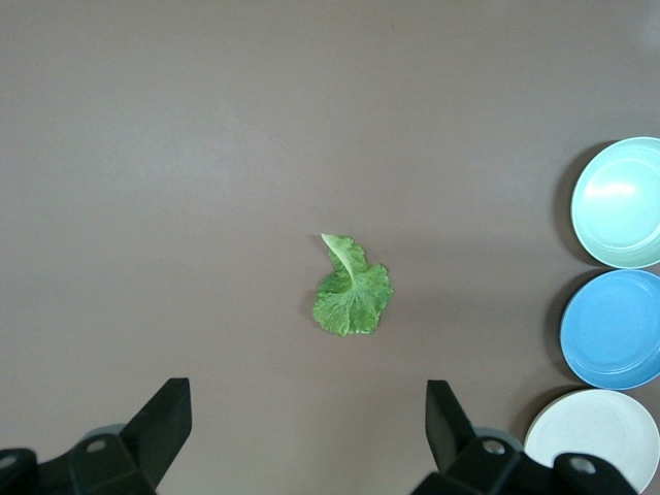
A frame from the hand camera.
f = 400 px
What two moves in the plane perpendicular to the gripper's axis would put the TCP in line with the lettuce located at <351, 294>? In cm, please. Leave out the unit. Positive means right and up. 3.7, -4.2
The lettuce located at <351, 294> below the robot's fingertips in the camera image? no
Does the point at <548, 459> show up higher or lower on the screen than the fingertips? lower
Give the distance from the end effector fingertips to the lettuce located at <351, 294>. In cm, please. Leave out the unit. 44.8
